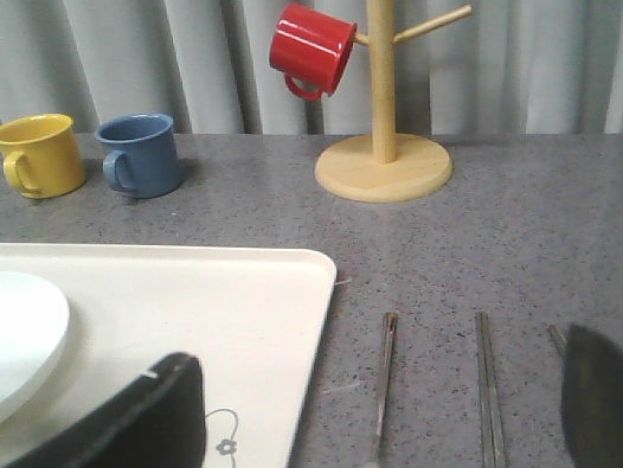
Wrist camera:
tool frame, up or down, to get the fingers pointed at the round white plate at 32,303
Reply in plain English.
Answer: Shift down.
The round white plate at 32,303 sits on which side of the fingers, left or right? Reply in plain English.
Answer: Confirmed: left.
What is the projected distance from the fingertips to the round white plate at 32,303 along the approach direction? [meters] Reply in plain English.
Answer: Estimated 0.295 meters.
